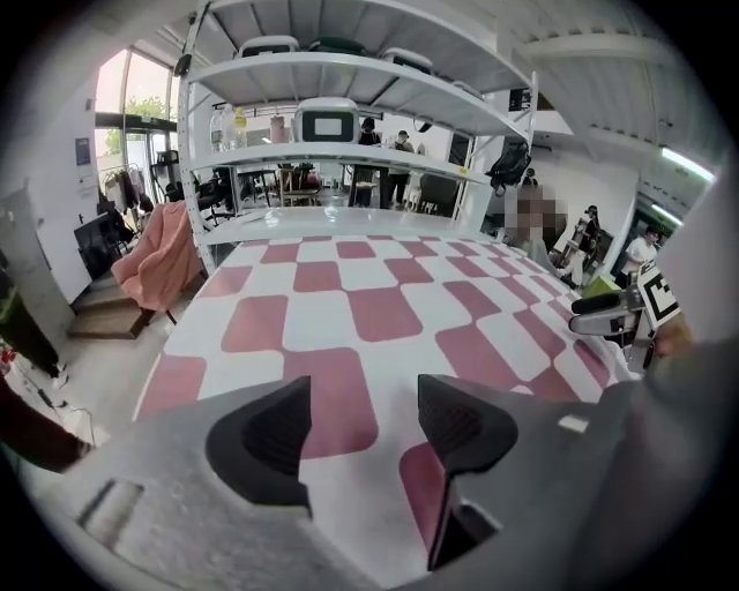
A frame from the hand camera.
1. Please report the distance between the lens and the white shelf rack seen at column 346, row 151.
62.8 cm
2. What's the range from the camera to the point at column 405, row 222?
113.7 cm
3. In this photo, does the point at column 486, row 188 lie less than 300 cm from the point the shot was taken from?
Yes
